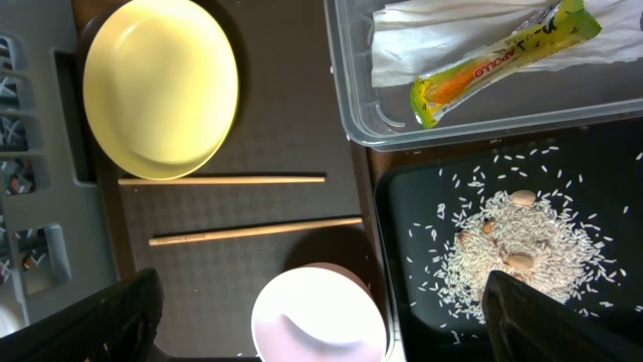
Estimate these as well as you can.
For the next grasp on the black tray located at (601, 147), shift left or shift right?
right
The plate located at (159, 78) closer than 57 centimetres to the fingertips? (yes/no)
yes
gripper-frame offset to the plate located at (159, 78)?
left: 6.8 inches, up: 1.0 inches, forward: 11.3 inches
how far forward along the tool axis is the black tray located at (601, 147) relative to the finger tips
7.0 inches
